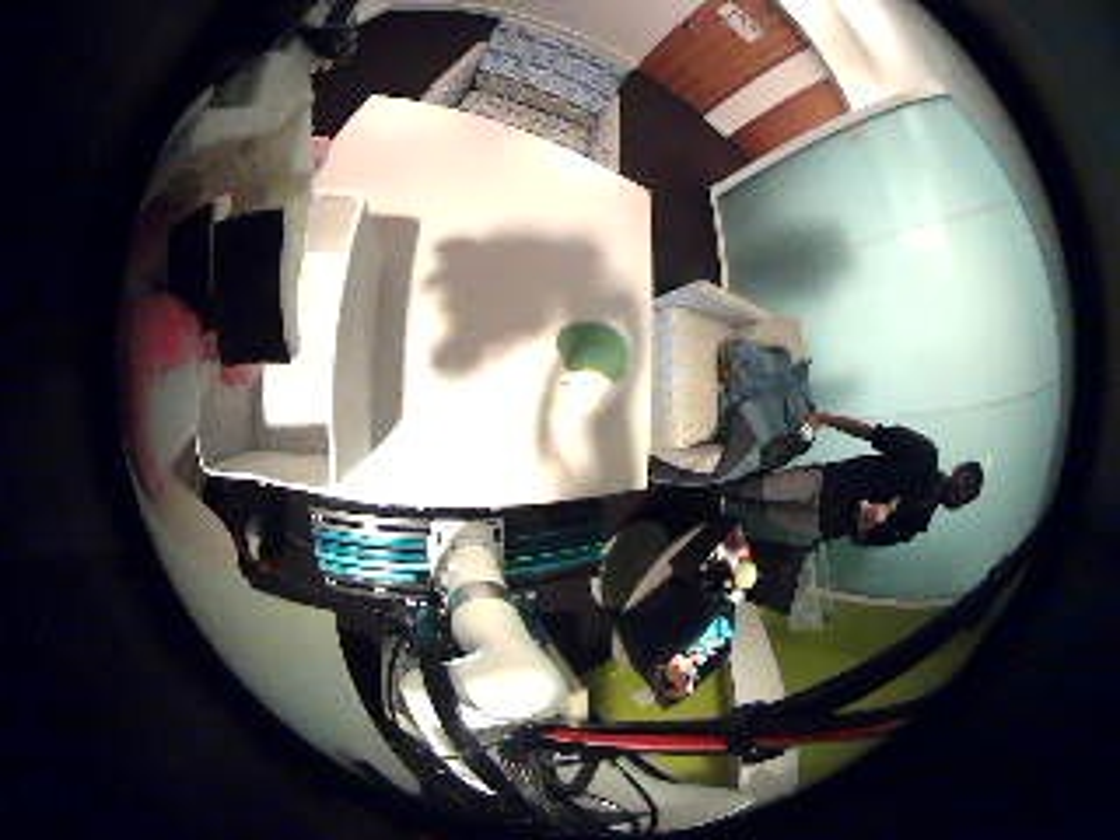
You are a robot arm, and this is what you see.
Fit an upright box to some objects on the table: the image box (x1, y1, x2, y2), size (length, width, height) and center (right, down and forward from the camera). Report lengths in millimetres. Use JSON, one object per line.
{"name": "green bowl", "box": [556, 322, 630, 382], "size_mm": [119, 87, 89], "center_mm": [51, -122, 455]}

